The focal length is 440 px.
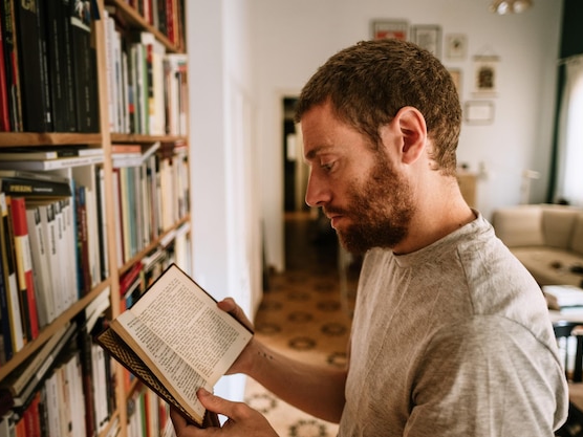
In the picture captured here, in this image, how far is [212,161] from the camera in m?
2.15

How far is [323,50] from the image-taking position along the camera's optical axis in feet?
16.8

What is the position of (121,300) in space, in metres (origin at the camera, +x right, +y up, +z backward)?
(-0.47, -0.22, -1.22)

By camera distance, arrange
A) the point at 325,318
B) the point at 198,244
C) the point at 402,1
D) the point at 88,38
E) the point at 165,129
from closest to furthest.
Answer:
1. the point at 88,38
2. the point at 165,129
3. the point at 198,244
4. the point at 325,318
5. the point at 402,1

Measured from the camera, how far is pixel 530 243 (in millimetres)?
4622

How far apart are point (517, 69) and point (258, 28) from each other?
10.2ft

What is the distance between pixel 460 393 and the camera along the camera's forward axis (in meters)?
0.57

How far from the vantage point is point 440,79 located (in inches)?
29.9

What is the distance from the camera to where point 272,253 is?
5350mm

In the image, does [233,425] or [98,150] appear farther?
[98,150]

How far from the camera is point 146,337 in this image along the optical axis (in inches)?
30.2

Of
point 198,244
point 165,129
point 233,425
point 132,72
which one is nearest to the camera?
point 233,425

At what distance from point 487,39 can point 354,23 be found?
1587mm

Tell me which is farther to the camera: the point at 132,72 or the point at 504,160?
the point at 504,160

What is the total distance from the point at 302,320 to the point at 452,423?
10.8 feet

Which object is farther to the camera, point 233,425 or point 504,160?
point 504,160

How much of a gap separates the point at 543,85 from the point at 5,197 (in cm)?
602

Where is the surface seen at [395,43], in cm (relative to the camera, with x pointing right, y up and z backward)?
(18, 31, -77)

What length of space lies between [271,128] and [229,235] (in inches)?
123

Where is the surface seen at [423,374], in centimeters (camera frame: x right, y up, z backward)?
(19, -23, -63)

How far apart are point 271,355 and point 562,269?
361cm

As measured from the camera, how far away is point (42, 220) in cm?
81

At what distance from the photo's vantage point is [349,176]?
0.78 metres
